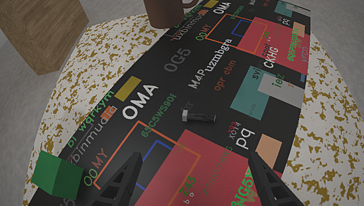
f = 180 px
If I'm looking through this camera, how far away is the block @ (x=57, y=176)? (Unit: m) Roughly 0.141 m from the viewpoint.
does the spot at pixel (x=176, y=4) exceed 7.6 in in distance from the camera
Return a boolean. true
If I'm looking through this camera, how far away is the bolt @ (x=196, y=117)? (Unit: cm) Roughly 19.3 cm.
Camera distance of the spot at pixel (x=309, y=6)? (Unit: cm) The camera is 143.0 cm from the spot at pixel (x=309, y=6).
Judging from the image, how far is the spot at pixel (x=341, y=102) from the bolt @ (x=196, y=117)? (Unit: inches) They're about 8.3 in apart.
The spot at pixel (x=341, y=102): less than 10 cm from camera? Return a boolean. false
